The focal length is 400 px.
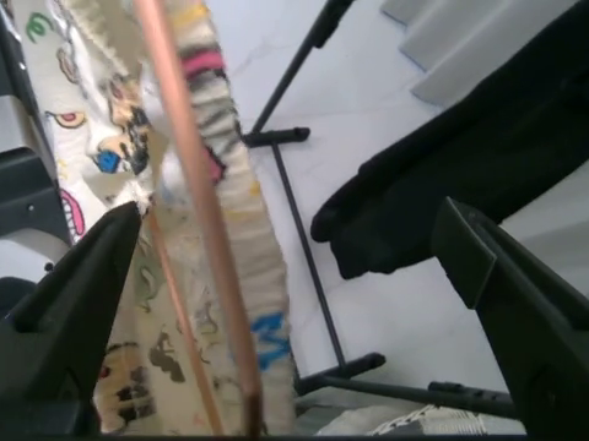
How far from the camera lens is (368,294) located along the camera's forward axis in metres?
1.245

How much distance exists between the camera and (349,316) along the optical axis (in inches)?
47.30

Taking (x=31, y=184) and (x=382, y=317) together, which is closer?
(x=31, y=184)

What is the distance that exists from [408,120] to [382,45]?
0.312 metres

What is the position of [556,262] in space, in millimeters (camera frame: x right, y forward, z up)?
(794, 1267, -129)

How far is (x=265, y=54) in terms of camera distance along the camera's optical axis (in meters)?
1.318

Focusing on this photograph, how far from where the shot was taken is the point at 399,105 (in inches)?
58.15

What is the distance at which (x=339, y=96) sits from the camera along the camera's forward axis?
139.3 centimetres

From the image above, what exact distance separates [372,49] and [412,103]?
25.2 centimetres

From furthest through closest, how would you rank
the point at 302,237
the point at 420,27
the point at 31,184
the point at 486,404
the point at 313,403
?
the point at 420,27, the point at 302,237, the point at 313,403, the point at 486,404, the point at 31,184

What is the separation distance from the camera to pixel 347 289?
1222mm

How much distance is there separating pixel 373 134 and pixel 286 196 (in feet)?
1.382

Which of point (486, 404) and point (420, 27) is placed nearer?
point (486, 404)

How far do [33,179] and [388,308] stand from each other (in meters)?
1.117

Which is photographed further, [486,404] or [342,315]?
[342,315]

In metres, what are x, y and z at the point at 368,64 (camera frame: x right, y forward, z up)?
(0.270, 1.478, 0.576)

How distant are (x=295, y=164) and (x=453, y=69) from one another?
2.111ft

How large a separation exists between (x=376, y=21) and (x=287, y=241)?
0.964 meters

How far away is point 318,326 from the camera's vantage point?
1.146 m

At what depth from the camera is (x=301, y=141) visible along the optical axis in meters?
1.283

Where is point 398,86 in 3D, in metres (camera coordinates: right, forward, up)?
(0.381, 1.500, 0.499)

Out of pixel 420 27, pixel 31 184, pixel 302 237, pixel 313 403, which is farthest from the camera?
pixel 420 27

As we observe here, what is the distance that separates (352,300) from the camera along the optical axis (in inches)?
47.97
